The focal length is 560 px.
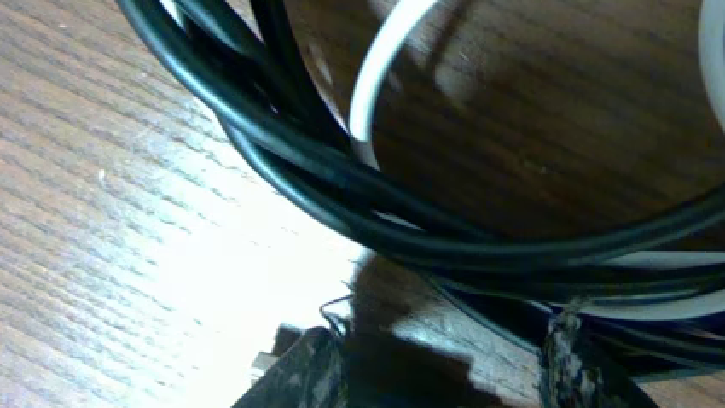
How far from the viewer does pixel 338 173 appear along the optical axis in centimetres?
8.1

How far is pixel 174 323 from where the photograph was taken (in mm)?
118

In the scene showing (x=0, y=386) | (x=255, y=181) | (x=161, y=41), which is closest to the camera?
(x=161, y=41)

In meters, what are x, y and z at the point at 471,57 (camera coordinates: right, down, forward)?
(0.018, -0.024, 0.087)

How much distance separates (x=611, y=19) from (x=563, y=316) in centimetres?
4.8

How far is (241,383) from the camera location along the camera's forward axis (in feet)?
0.39

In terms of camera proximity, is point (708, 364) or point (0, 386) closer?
point (708, 364)

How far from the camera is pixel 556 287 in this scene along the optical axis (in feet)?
0.28

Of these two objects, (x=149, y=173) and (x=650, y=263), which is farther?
(x=149, y=173)

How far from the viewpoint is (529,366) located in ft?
0.34

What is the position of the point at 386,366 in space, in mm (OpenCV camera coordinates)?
(5, 32, 110)

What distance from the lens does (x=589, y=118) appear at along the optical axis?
8.6 centimetres

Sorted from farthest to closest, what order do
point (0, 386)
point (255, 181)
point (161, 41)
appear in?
point (0, 386)
point (255, 181)
point (161, 41)

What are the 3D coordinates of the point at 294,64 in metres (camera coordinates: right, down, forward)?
(-0.010, -0.022, 0.088)

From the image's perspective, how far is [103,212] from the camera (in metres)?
0.11

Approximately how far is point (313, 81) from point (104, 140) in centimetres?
4.3

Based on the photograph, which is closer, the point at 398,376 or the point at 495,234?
the point at 495,234

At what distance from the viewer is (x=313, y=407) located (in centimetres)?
8.6

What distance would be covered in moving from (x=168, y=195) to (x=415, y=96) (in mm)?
51

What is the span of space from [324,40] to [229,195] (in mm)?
34

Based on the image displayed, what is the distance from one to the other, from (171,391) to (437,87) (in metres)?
0.09

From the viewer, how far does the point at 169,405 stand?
12.5cm

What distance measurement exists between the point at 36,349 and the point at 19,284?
0.01 metres
